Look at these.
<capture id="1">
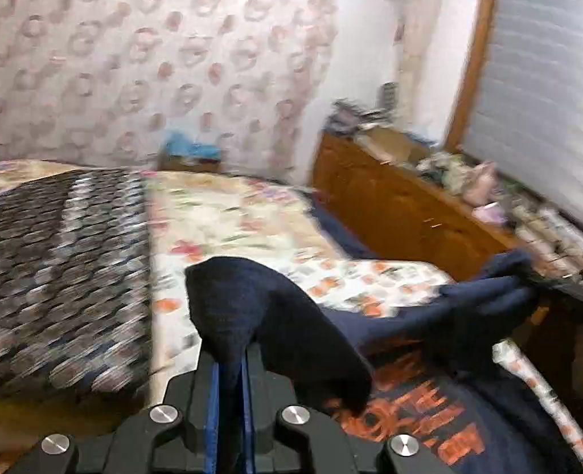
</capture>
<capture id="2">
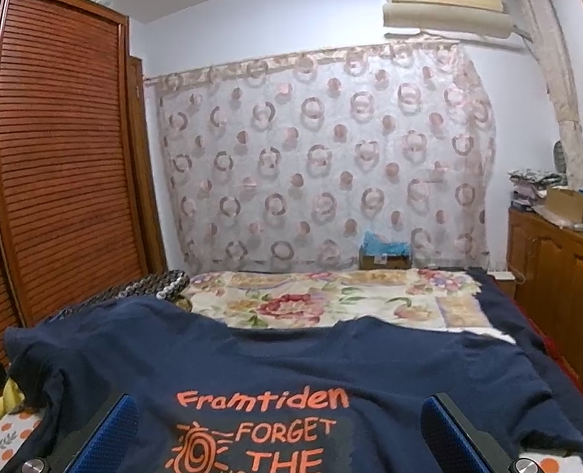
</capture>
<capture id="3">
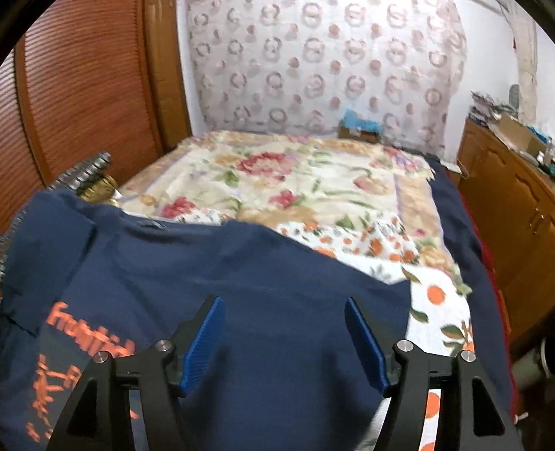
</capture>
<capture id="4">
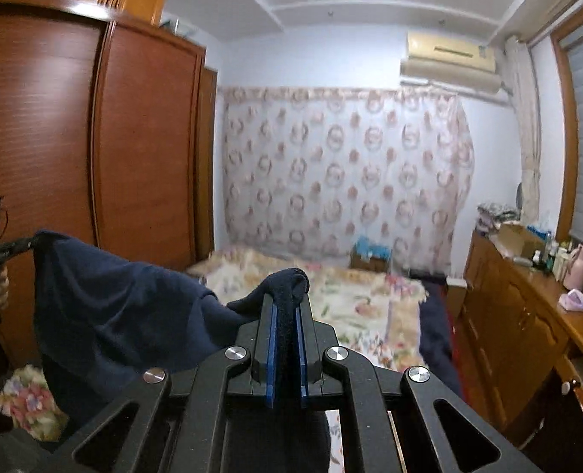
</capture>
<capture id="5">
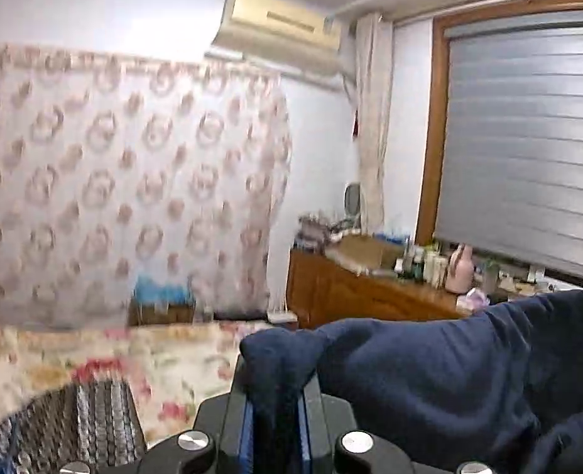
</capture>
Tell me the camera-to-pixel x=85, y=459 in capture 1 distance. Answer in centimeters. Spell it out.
six centimetres
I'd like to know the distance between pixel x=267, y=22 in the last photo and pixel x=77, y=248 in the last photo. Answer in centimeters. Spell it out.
one hundred sixty-two centimetres
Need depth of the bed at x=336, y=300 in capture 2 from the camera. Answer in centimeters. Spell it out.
one hundred twenty centimetres
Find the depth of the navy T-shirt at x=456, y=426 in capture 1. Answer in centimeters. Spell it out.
twenty-eight centimetres
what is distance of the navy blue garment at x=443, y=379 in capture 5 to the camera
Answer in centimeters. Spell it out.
fourteen centimetres
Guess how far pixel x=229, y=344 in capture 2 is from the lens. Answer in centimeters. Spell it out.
forty-three centimetres
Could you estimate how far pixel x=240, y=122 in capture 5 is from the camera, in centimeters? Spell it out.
two hundred twenty-one centimetres
